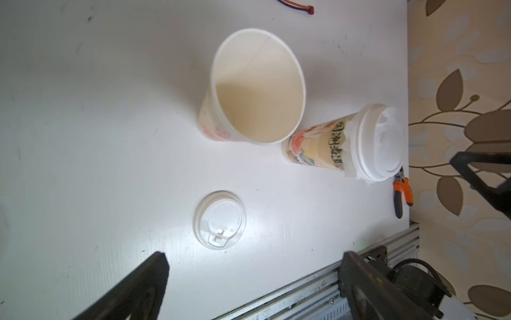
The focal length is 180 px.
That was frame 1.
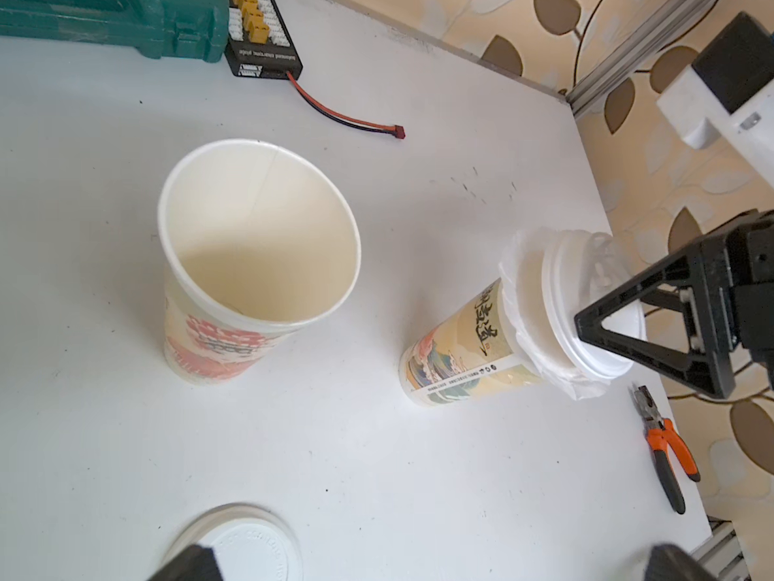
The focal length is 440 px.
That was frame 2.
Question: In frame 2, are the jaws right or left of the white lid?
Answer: right

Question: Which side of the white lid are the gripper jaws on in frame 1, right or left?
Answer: left

